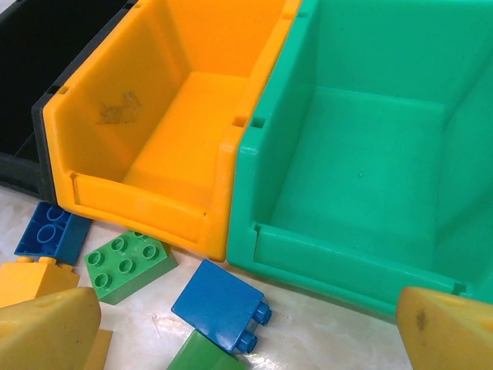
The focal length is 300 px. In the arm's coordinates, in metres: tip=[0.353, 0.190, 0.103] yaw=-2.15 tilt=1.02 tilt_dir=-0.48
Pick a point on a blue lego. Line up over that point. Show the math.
Blue lego: at (219, 304)
Where the gripper would land: (274, 336)
Gap right in the image ~ -0.024 m
Gap up in the image ~ 0.012 m
Image right, in the arm's axes = (cos(yaw), sin(yaw)) = (cos(-2.15), sin(-2.15)) = (-0.547, -0.837)
Image up, in the arm's axes = (-sin(yaw), cos(yaw)) = (0.837, -0.547)
Move = gap right * image right + gap up * image up = -0.024 * (-0.547, -0.837) + 0.012 * (0.837, -0.547) = (0.023, 0.014) m
New position = tip + move = (0.353, 0.190) + (0.023, 0.014) = (0.376, 0.204) m
Length of the move = sqrt(0.023**2 + 0.014**2) = 0.027 m
Lined up before moving (within 0.02 m)? 0.027 >= 0.02, so no
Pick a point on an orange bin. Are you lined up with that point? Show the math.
Orange bin: at (146, 125)
Where the gripper would land: (274, 336)
Gap right in the image ~ -0.096 m
Gap up in the image ~ 0.158 m
Image right, in the arm's axes = (cos(yaw), sin(yaw)) = (cos(-2.15), sin(-2.15)) = (-0.547, -0.837)
Image up, in the arm's axes = (-sin(yaw), cos(yaw)) = (0.837, -0.547)
Move = gap right * image right + gap up * image up = -0.096 * (-0.547, -0.837) + 0.158 * (0.837, -0.547) = (0.185, -0.006) m
New position = tip + move = (0.353, 0.190) + (0.185, -0.006) = (0.538, 0.184) m
Length of the move = sqrt(0.185**2 + (-0.006)**2) = 0.185 m
Lined up (within 0.02 m)? 0.185 >= 0.02, so no
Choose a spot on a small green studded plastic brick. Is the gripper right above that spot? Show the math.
Small green studded plastic brick: at (122, 266)
Where the gripper would land: (274, 336)
Gap right in the image ~ -0.090 m
Gap up in the image ~ 0.038 m
Image right, in the arm's axes = (cos(yaw), sin(yaw)) = (cos(-2.15), sin(-2.15)) = (-0.547, -0.837)
Image up, in the arm's axes = (-sin(yaw), cos(yaw)) = (0.837, -0.547)
Move = gap right * image right + gap up * image up = -0.090 * (-0.547, -0.837) + 0.038 * (0.837, -0.547) = (0.081, 0.055) m
New position = tip + move = (0.353, 0.190) + (0.081, 0.055) = (0.434, 0.245) m
Length of the move = sqrt(0.081**2 + 0.055**2) = 0.098 m
Lined up (within 0.02 m)? 0.098 >= 0.02, so no
